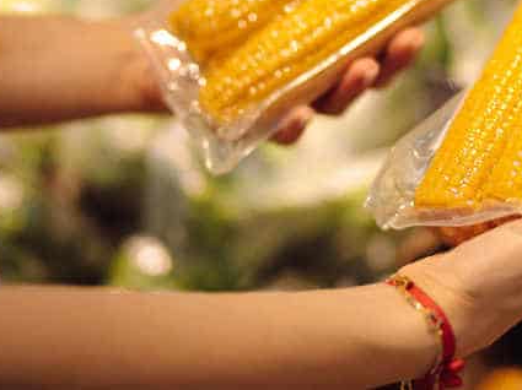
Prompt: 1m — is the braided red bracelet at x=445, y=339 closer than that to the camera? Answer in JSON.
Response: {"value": true}

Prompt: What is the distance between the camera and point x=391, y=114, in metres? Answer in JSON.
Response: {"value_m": 1.092}

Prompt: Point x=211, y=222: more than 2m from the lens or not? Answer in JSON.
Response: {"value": false}

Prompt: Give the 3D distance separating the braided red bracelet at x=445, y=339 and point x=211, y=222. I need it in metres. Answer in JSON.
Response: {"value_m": 0.426}

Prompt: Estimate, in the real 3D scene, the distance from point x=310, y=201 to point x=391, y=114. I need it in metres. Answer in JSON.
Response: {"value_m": 0.101}

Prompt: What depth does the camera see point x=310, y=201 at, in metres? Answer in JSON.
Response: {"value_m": 1.035}

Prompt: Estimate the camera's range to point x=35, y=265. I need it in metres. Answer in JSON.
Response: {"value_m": 1.098}

